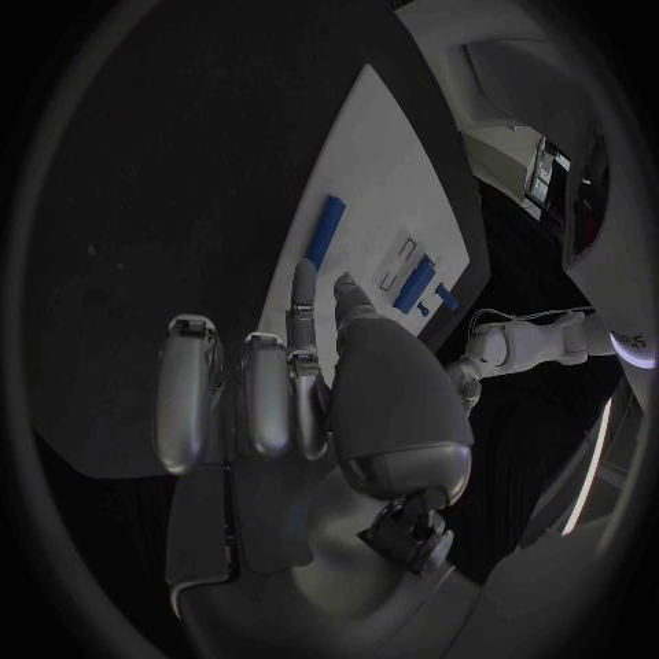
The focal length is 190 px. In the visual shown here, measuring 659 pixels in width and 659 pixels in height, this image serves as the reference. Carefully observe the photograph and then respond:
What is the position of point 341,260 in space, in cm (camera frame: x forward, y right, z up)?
(16.1, 1.5, 4.9)

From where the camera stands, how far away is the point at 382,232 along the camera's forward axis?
0.535 feet

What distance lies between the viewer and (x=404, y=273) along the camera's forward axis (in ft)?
0.72

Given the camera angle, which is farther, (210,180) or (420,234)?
(420,234)

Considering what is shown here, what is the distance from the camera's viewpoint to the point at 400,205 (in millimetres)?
152

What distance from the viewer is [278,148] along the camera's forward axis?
0.293ft

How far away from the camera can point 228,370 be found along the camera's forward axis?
18.4cm

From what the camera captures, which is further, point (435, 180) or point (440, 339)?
point (440, 339)

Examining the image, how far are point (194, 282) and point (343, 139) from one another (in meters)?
0.13

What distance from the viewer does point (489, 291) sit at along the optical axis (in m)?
0.92

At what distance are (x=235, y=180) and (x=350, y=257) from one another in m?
0.11

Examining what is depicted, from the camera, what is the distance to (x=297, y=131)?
87 millimetres

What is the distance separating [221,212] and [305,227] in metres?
0.06

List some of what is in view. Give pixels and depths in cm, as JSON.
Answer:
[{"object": "bar", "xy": [328, 228], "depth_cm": 12.1}]

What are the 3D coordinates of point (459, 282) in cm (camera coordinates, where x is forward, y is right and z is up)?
(35.2, 30.6, 8.4)

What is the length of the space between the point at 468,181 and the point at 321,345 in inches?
10.53

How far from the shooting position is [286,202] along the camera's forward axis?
0.369 ft

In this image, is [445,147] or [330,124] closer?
[330,124]
